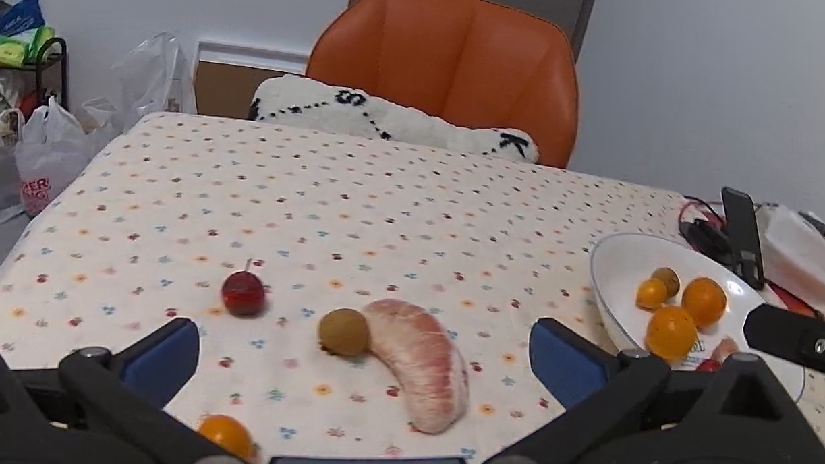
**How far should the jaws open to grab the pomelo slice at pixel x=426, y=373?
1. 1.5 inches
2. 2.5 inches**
1.

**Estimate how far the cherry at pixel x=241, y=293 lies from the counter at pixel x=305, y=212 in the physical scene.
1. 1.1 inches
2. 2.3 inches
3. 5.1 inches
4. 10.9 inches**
3.

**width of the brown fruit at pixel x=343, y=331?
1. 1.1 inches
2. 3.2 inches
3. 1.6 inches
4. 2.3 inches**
1.

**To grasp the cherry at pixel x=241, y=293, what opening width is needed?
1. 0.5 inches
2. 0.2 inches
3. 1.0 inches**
3.

